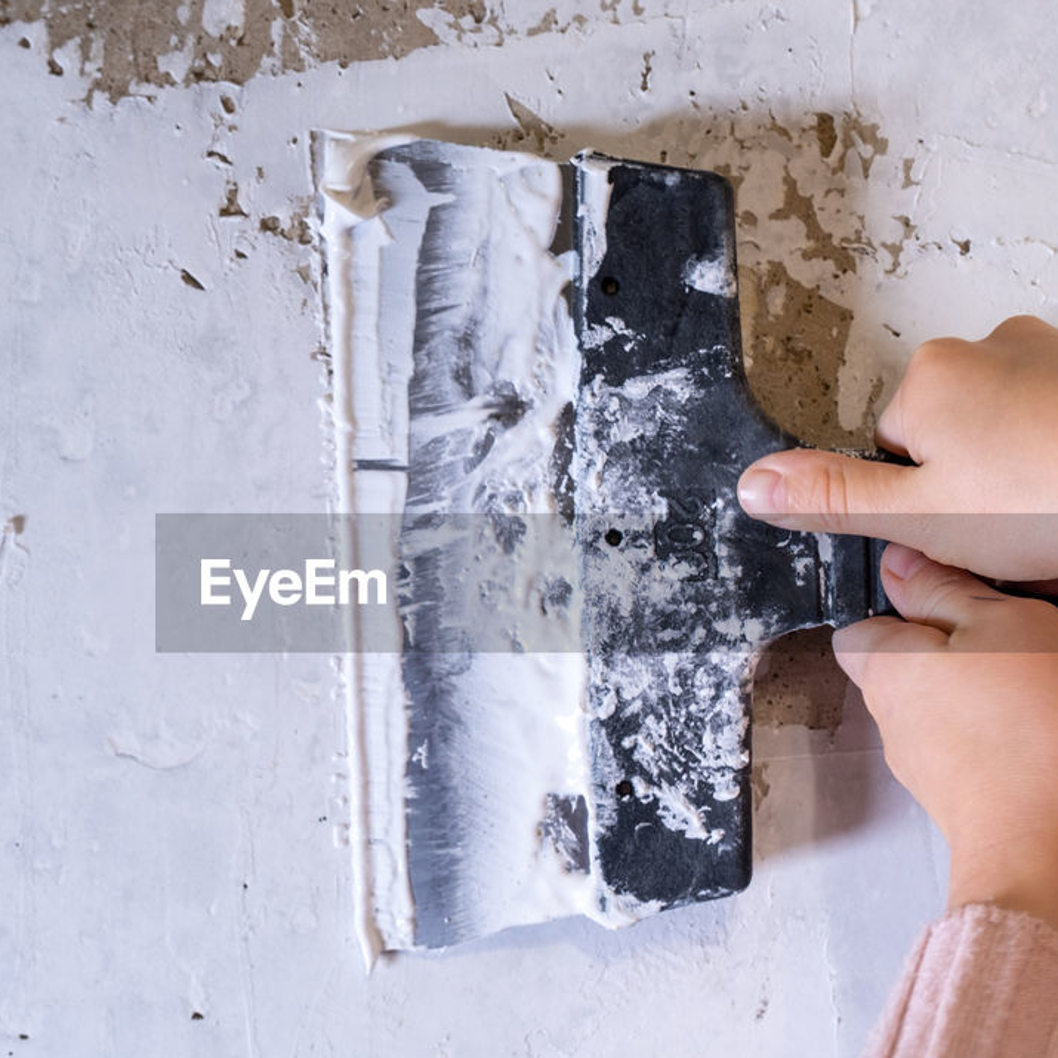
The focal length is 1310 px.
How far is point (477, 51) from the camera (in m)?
0.45
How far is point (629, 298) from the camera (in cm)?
41.5
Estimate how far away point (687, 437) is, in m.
0.42
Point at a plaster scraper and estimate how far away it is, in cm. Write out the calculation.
Position in the image: (565, 533)
Edges: (512, 154), (610, 921)
Span in pixels = √((610 − 512)² + (921 − 154)²) = 773 px
True span ≈ 24.9 cm
Distance = focal length × true span / span in pixels = 1310 × 24.9 / 773 = 42.2 cm
